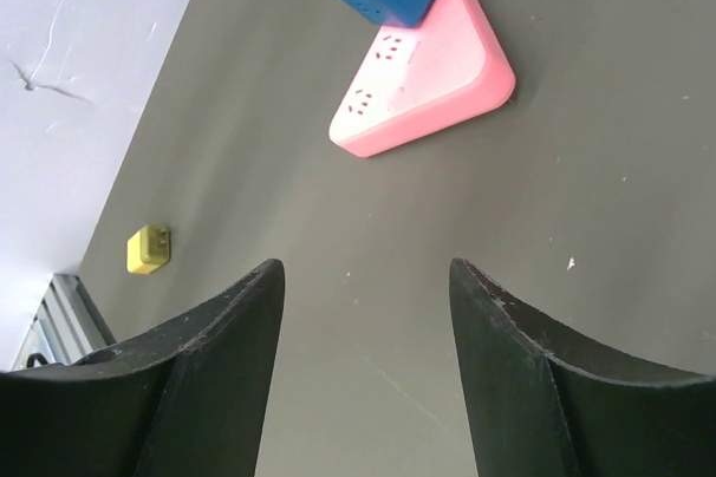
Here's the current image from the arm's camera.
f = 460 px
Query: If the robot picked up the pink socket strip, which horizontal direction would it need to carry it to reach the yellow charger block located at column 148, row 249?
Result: left
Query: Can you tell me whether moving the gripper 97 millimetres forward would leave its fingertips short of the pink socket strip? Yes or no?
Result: yes
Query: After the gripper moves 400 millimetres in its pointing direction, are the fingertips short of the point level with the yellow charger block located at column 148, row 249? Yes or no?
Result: no
